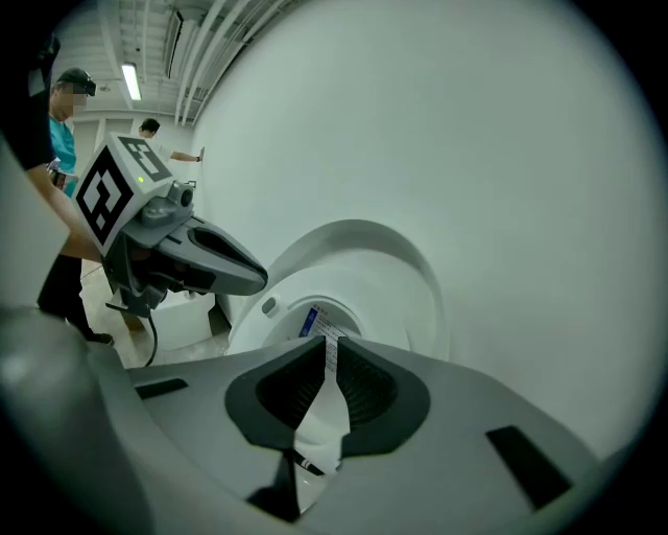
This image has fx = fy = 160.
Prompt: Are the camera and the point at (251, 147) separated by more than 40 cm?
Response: Yes

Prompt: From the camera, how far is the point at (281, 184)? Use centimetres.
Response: 47.2 cm

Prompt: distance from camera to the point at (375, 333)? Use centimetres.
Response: 19.8 cm

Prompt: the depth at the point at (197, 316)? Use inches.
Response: 32.8 in

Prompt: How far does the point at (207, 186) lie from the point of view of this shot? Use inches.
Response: 46.4 in

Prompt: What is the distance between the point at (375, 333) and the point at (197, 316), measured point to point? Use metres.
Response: 1.167 m

